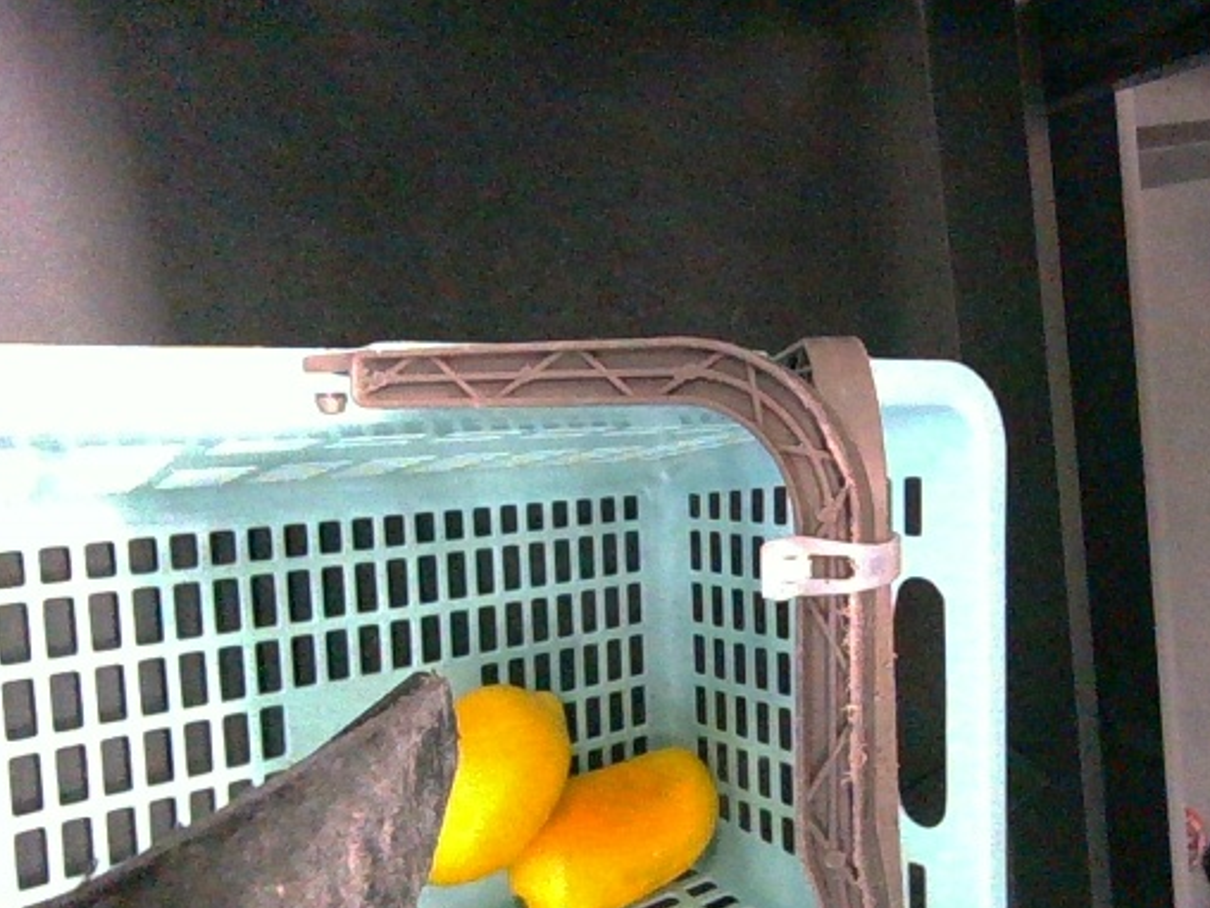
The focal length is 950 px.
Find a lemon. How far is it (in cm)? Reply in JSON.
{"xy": [515, 744], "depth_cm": 40.6}
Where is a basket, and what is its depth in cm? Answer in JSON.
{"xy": [234, 542], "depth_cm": 38.5}
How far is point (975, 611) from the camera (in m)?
0.392
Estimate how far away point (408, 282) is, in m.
0.422
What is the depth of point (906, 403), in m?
0.351
